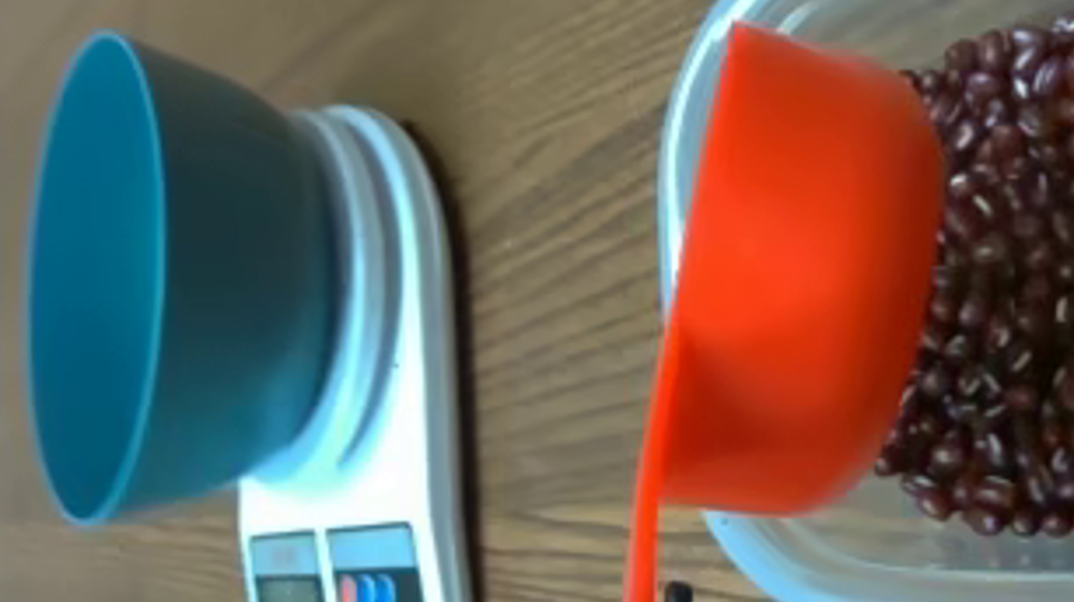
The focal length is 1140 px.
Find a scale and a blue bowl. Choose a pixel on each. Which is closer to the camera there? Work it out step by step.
Scale: pixel (348, 505), depth: about 40.9 cm
Blue bowl: pixel (183, 292), depth: about 32.7 cm
Comparison: 32.7 < 40.9
Answer: blue bowl
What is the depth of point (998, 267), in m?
0.207
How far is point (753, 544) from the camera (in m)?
0.188
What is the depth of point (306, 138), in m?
0.392
